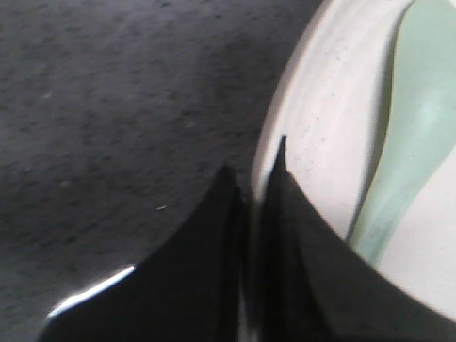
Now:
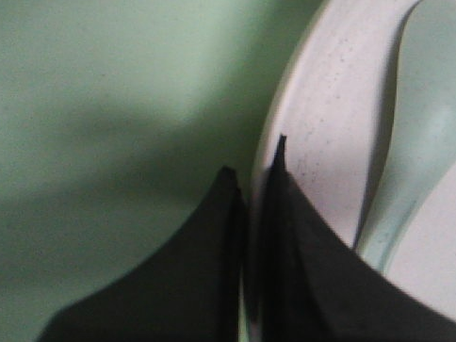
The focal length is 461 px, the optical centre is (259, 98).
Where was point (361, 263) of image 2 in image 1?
on the gripper
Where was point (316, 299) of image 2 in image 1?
on the gripper
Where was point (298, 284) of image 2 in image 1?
on the gripper
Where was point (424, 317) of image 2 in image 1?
on the gripper
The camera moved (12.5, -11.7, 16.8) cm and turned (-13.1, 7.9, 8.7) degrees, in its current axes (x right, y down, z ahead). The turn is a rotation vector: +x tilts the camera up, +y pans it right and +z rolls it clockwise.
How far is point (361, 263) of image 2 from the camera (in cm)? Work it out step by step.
In image 1: it moves with the camera, so can't triangulate
Depth ≈ 7.9 cm
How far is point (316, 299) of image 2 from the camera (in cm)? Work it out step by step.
In image 1: it moves with the camera, so can't triangulate
Depth ≈ 6.5 cm
